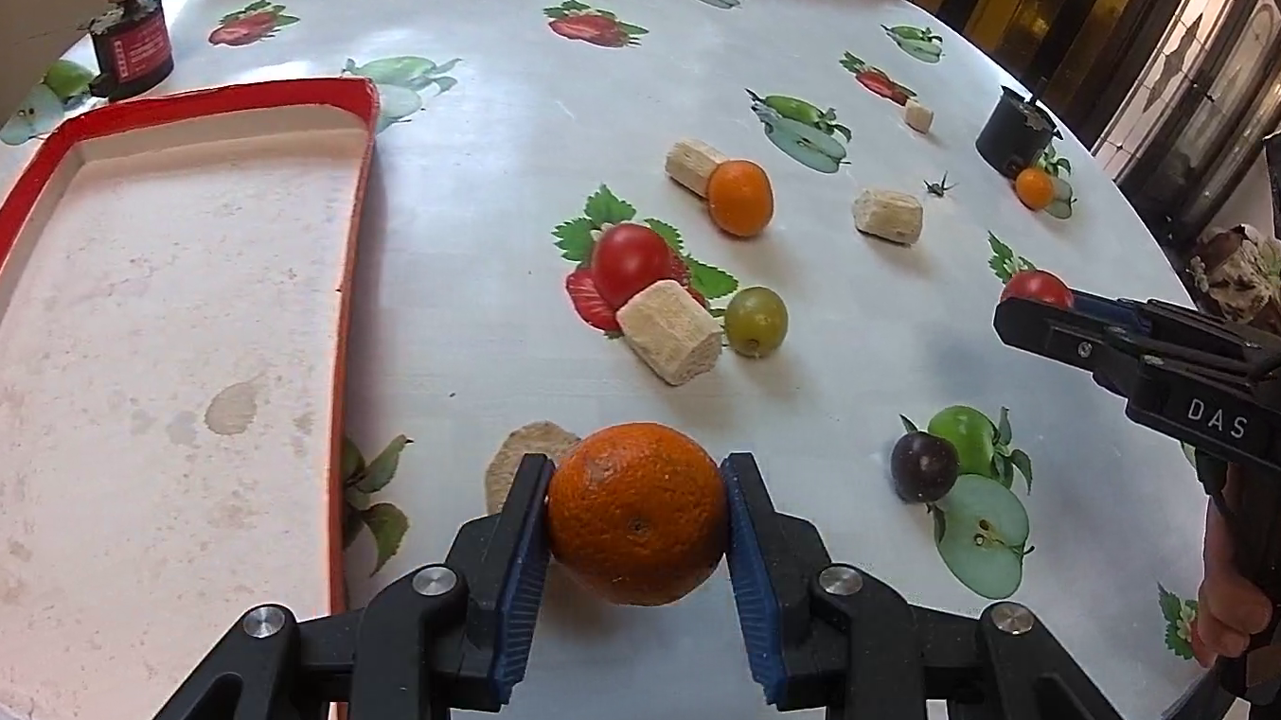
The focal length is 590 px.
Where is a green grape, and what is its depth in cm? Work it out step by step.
Position in the image: (757, 320)
Edge pixels: (751, 287), (760, 357)
Span in pixels = sqrt((760 - 751)^2 + (357 - 287)^2) = 71 px
Real span: about 2.7 cm
Depth = focal length * real span / span in pixels = 590 * 2.7 / 71 = 22.4 cm
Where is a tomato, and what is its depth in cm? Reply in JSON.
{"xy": [632, 263], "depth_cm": 21.8}
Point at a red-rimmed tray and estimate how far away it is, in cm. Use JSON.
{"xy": [145, 362], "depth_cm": 16.3}
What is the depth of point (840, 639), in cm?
6.9
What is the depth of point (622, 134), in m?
0.311
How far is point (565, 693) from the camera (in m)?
0.140
